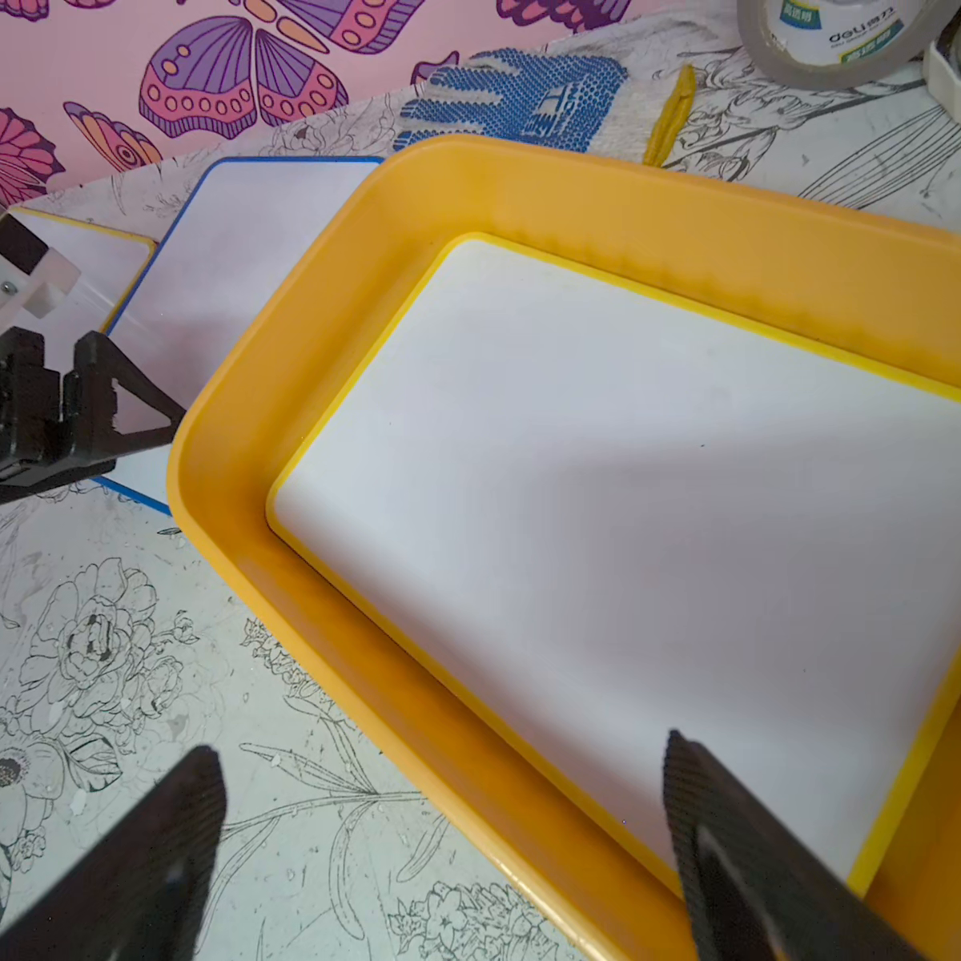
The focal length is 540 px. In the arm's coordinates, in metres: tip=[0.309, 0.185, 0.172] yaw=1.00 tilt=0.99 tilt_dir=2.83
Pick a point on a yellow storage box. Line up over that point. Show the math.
Yellow storage box: at (519, 174)
Going straight down, the gripper lands at: (576, 778)
Error right in the image ≈ 0.006 m (as if seen from straight overhead; perspective puts the point's pixel left of the landing spot)
Error up in the image ≈ 0.270 m
Image right, in the arm's axes = (cos(yaw), sin(yaw)) = (cos(1.00), sin(1.00)) = (0.540, 0.841)
Image up, in the arm's axes = (-sin(yaw), cos(yaw)) = (-0.841, 0.540)
Move = error right × image right + error up × image up = 0.006 × (0.540, 0.841) + 0.270 × (-0.841, 0.540) = (-0.224, 0.151) m
Goal = tip + move = (0.309, 0.185) + (-0.224, 0.151) = (0.085, 0.336) m
Distance to move = √((-0.224)² + 0.151²) = 0.270 m
Already lined up (within 0.02 m)? 0.270 ≥ 0.02, so no
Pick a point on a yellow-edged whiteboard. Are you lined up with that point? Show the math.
Yellow-edged whiteboard: at (642, 515)
Going straight down, the gripper lands at: (576, 778)
Error right in the image ≈ 0.041 m
Error up in the image ≈ 0.100 m
Image right, in the arm's axes = (cos(yaw), sin(yaw)) = (cos(1.00), sin(1.00)) = (0.540, 0.841)
Image up, in the arm's axes = (-sin(yaw), cos(yaw)) = (-0.841, 0.540)
Move = error right × image right + error up × image up = 0.041 × (0.540, 0.841) + 0.100 × (-0.841, 0.540) = (-0.062, 0.088) m
Goal = tip + move = (0.309, 0.185) + (-0.062, 0.088) = (0.247, 0.273) m
Distance to move = √((-0.062)² + 0.088²) = 0.108 m
Lined up (within 0.02 m)? 0.108 ≥ 0.02, so no
